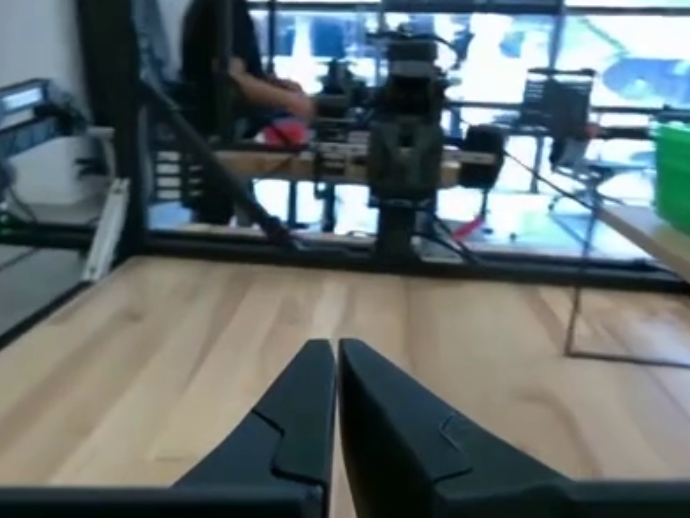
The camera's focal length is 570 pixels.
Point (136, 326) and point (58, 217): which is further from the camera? point (58, 217)
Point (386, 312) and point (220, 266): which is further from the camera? point (220, 266)
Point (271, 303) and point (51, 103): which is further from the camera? point (51, 103)
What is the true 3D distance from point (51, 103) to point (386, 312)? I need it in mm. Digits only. 640
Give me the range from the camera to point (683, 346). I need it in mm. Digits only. 608
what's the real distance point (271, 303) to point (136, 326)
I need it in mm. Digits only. 154
